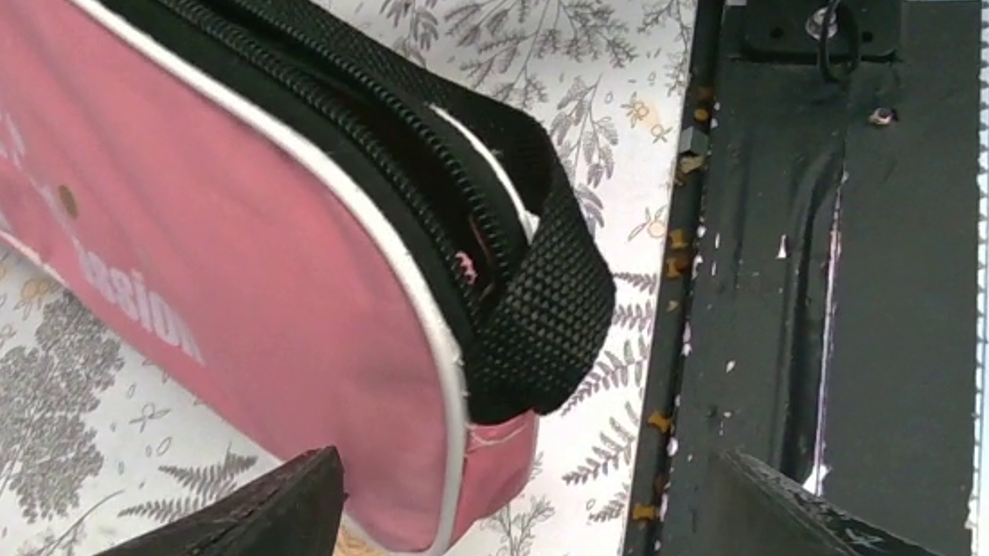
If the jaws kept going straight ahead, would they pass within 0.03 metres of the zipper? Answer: no
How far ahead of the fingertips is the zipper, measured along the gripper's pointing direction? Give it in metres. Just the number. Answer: 0.056
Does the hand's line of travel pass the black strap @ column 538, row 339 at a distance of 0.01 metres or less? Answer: no
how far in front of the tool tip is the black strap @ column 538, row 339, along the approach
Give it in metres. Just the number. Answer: 0.011
